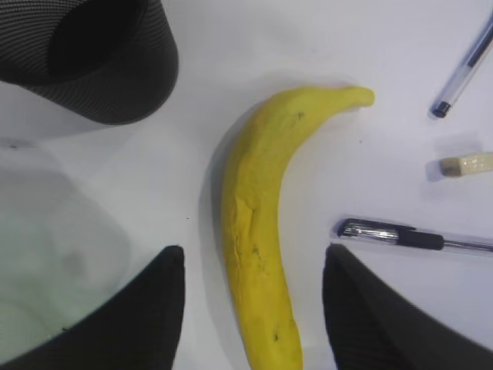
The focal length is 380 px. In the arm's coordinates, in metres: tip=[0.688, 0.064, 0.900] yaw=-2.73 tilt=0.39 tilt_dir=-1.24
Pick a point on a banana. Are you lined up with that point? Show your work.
Banana: pixel (264, 148)
Where the gripper would land: (247, 233)
Offset right in the picture ≈ 0.010 m
Offset up in the picture ≈ 0.048 m
Picture right, in the arm's axes = (cos(yaw), sin(yaw)) = (cos(-2.73), sin(-2.73)) = (-0.916, -0.400)
Picture up, in the arm's axes = (-sin(yaw), cos(yaw)) = (0.400, -0.916)
Move = offset right × picture right + offset up × picture up = 0.010 × (-0.916, -0.400) + 0.048 × (0.400, -0.916) = (0.010, -0.048) m
Goal = tip + move = (0.688, 0.064) + (0.010, -0.048) = (0.698, 0.016) m
Distance to move = √(0.010² + (-0.048)²) = 0.049 m
Lined up (within 0.02 m)? 0.049 ≥ 0.02, so no
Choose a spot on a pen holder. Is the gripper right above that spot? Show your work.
Pen holder: pixel (55, 45)
Where the gripper would land: (247, 233)
Offset right in the picture ≈ -0.118 m
Offset up in the picture ≈ 0.112 m
Picture right, in the arm's axes = (cos(yaw), sin(yaw)) = (cos(-2.73), sin(-2.73)) = (-0.916, -0.400)
Picture up, in the arm's axes = (-sin(yaw), cos(yaw)) = (0.400, -0.916)
Move = offset right × picture right + offset up × picture up = -0.118 × (-0.916, -0.400) + 0.112 × (0.400, -0.916) = (0.153, -0.055) m
Goal = tip + move = (0.688, 0.064) + (0.153, -0.055) = (0.841, 0.009) m
Distance to move = √(0.153² + (-0.055)²) = 0.163 m
Lined up (within 0.02 m)? 0.163 ≥ 0.02, so no
